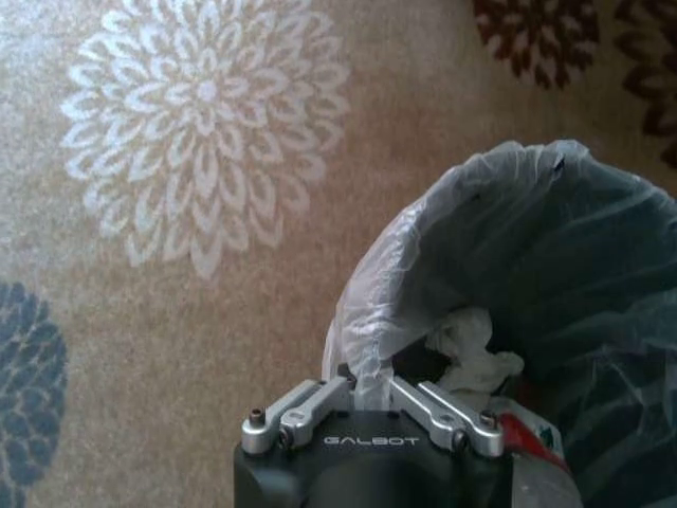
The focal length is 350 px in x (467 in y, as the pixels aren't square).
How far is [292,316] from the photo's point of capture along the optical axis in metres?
0.499

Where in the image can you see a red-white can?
(529, 439)

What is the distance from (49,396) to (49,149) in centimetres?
29.9

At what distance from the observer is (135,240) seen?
1.694ft

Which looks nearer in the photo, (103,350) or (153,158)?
(103,350)

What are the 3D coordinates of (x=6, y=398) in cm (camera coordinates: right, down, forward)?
(-45.0, 14.3, 45.9)

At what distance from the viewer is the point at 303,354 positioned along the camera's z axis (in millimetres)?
487

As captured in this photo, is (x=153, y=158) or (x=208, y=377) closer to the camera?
(x=208, y=377)

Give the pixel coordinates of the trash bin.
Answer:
(549,264)

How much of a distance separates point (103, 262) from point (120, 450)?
20.3cm

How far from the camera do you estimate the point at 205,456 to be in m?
0.446

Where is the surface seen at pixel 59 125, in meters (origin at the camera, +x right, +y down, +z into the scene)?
(-0.470, -0.163, 0.568)

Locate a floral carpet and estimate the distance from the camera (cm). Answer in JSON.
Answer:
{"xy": [201, 158], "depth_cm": 55.8}

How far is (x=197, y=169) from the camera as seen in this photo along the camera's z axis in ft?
1.811

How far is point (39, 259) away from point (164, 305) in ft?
0.652

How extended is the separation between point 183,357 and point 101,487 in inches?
5.88

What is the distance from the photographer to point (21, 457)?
1.440 feet

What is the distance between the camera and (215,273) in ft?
1.666

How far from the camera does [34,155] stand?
0.552 metres

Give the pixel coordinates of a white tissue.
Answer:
[470,354]
